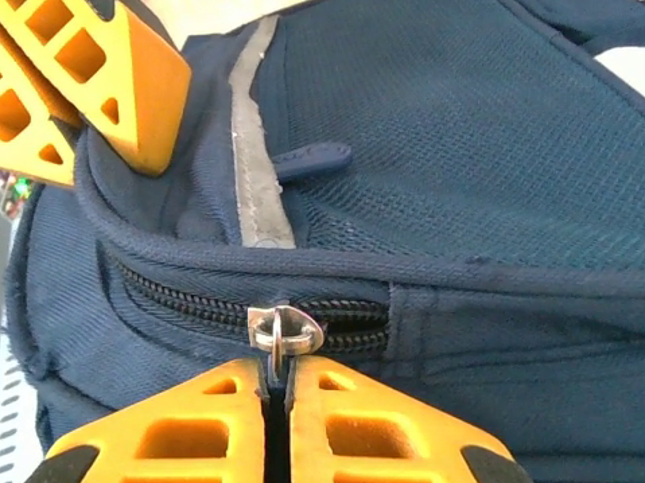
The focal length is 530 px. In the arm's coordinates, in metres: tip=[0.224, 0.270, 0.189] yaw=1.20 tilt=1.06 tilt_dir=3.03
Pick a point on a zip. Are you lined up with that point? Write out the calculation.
Zip: at (353, 323)
Spot straight below the gripper: (452, 459)
Gap right in the picture: about 0.013 m (as if seen from straight overhead; perspective puts the point's pixel left of the landing spot)
Gap up in the picture: about 0.010 m
Picture right, in the arm's axes = (cos(yaw), sin(yaw)) = (cos(1.20), sin(1.20)) = (0.362, 0.932)
Picture up, in the arm's axes = (-sin(yaw), cos(yaw)) = (-0.932, 0.362)
Move = gap right * picture right + gap up * picture up = 0.013 * (0.362, 0.932) + 0.010 * (-0.932, 0.362) = (-0.005, 0.016) m
Target = tip + move = (0.224, 0.270) + (-0.005, 0.016) = (0.219, 0.286) m
Length of the move = sqrt((-0.005)^2 + 0.016^2) = 0.017 m
Lined up (within 0.02 m)? 0.017 < 0.02, so yes
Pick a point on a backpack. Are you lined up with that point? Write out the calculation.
Backpack: at (449, 155)
Spot straight below the gripper: (452, 459)
Gap right in the picture: about 0.032 m
Gap up in the picture: about 0.066 m
Picture right, in the arm's axes = (cos(yaw), sin(yaw)) = (cos(1.20), sin(1.20)) = (0.362, 0.932)
Picture up, in the arm's axes = (-sin(yaw), cos(yaw)) = (-0.932, 0.362)
Move = gap right * picture right + gap up * picture up = 0.032 * (0.362, 0.932) + 0.066 * (-0.932, 0.362) = (-0.050, 0.054) m
Target = tip + move = (0.224, 0.270) + (-0.050, 0.054) = (0.174, 0.324) m
Length of the move = sqrt((-0.050)^2 + 0.054^2) = 0.074 m
Lined up (within 0.02 m)? 0.074 >= 0.02, so no
